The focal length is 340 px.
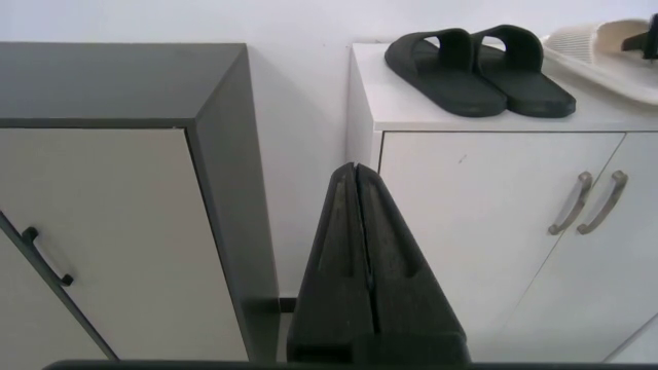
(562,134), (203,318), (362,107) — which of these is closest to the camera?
(562,134)

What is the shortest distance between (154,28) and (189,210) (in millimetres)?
285

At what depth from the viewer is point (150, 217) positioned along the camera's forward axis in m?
0.34

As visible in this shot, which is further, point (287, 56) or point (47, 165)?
point (287, 56)

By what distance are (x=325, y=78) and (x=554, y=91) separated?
29.8cm

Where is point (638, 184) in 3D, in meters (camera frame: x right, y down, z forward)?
(0.296, -0.005, 0.317)

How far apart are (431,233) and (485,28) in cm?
30.4

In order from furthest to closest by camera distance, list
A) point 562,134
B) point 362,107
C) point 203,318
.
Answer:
point 203,318 > point 362,107 > point 562,134

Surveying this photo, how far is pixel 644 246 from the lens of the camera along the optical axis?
0.37 metres

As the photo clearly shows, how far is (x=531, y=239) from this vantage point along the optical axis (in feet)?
1.19

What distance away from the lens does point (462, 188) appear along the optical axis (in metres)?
0.32

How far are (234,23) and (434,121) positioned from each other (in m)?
0.32

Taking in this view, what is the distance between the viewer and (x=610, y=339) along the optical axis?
0.51m

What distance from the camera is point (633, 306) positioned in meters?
0.45

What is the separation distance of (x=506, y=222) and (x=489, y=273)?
86mm

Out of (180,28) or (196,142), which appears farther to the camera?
(180,28)

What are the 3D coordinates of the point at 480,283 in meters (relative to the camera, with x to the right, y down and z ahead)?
(0.187, 0.115, 0.411)

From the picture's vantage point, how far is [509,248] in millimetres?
371

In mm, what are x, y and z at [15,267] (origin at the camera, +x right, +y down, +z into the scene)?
(-359, 90, 381)

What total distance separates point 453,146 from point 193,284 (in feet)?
1.10

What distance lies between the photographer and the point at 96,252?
0.37m

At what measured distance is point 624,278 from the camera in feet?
1.34
